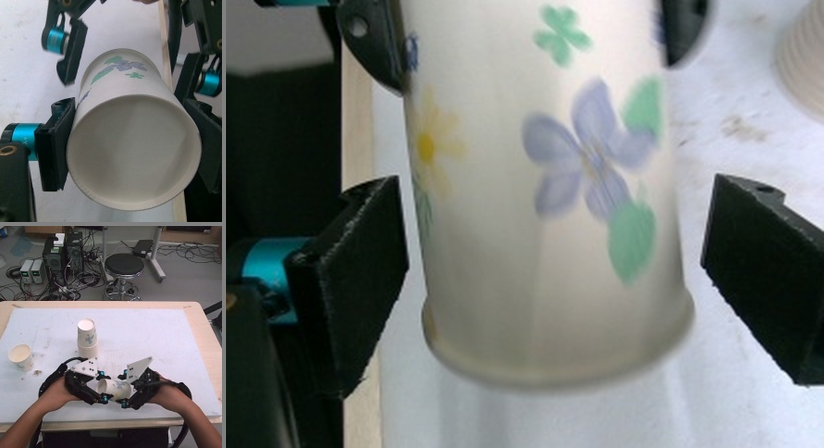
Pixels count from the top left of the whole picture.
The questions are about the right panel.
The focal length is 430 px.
pixel (663, 383) range from camera = 0.167m.
Distance (pixel (382, 138), pixel (382, 399)) = 0.111m.
pixel (767, 36) distance to camera = 0.238m.
